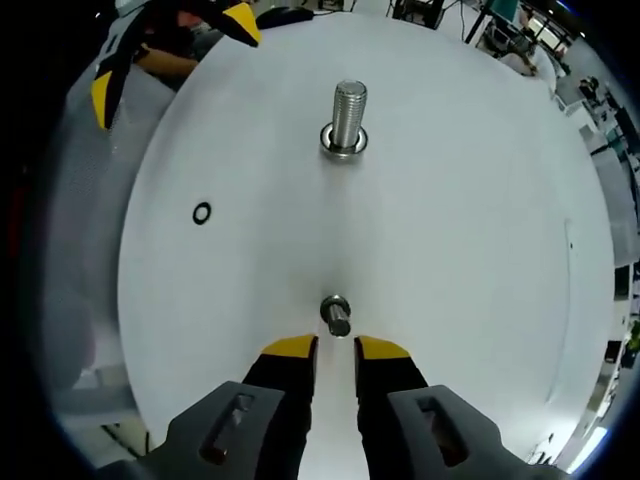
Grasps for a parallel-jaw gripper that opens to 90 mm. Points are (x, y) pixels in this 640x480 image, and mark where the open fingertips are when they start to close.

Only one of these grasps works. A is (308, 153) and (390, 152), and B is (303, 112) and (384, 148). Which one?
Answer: B

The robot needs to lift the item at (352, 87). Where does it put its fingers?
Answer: [[315, 119], [375, 127]]

